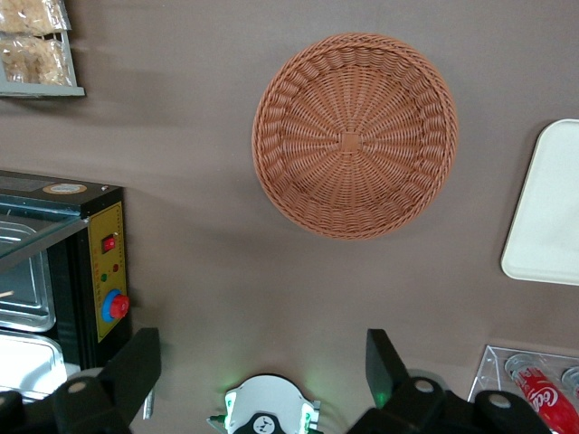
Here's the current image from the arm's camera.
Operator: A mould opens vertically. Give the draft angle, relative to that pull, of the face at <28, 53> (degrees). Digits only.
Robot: 73
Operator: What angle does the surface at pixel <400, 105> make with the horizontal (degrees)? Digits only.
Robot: 2
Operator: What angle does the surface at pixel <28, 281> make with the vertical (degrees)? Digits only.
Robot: 84
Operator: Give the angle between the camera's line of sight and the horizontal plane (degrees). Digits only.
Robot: 71
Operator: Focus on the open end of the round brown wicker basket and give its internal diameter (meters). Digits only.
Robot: 0.274
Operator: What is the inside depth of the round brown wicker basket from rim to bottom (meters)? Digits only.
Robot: 0.045
